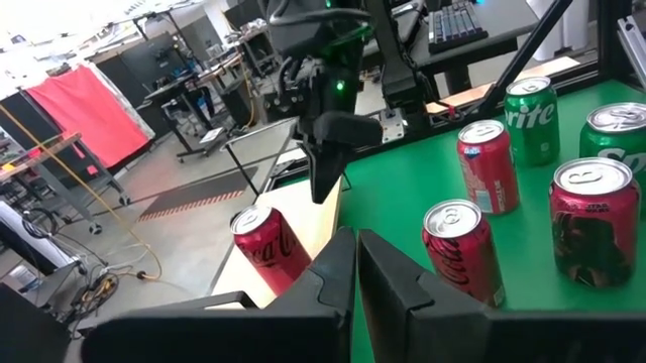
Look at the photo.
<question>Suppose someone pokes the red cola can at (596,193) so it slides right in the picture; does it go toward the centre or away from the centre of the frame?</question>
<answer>away from the centre</answer>
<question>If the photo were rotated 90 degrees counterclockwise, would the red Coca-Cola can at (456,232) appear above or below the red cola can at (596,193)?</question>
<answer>below</answer>
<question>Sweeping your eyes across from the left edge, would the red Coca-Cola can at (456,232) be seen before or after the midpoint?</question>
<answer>after</answer>
